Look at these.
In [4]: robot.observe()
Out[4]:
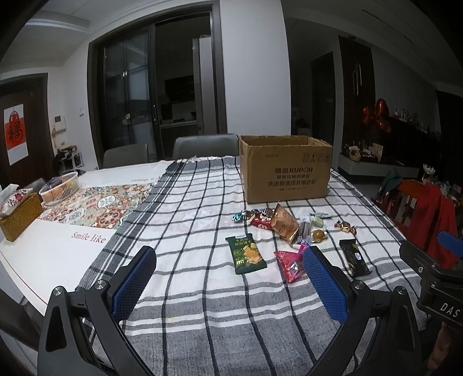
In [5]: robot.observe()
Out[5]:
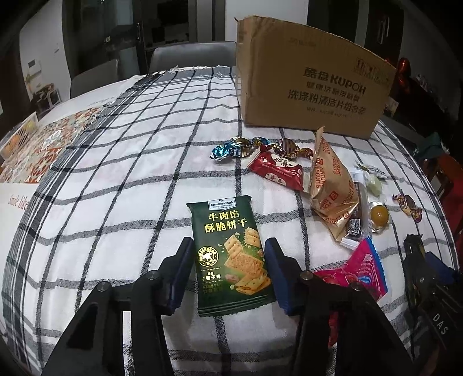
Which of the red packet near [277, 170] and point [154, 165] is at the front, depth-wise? red packet near [277, 170]
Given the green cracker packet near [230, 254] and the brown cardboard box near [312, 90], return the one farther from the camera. brown cardboard box
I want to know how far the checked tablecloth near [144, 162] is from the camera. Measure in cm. 18.3
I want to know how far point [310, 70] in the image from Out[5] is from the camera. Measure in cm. 15.6
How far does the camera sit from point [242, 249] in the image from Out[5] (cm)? 11.4
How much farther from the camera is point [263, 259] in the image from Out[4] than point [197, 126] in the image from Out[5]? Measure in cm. 5.4
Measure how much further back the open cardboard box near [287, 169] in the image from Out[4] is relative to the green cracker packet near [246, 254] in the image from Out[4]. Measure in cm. 12.3
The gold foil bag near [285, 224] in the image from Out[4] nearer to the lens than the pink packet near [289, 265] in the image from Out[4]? No
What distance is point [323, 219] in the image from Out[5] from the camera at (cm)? 14.0
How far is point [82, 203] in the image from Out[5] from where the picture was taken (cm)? 14.5
